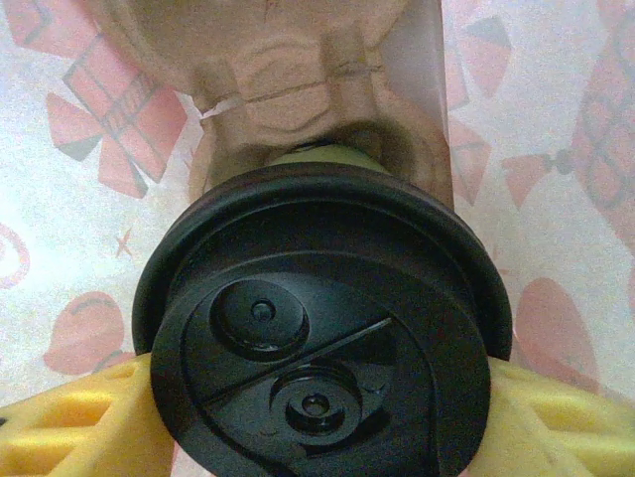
Identify the one closer to the camera: the surface at (632, 134) or the surface at (255, 442).
a) the surface at (255, 442)
b) the surface at (632, 134)
a)
160 millimetres: is the takeout coffee @ (322, 339) farther than that from the camera?
a) No
b) Yes
a)
Give the depth of the surface at (261, 209) relative to the camera.
a) 77 millimetres
b) 169 millimetres
c) 812 millimetres
d) 371 millimetres
a)
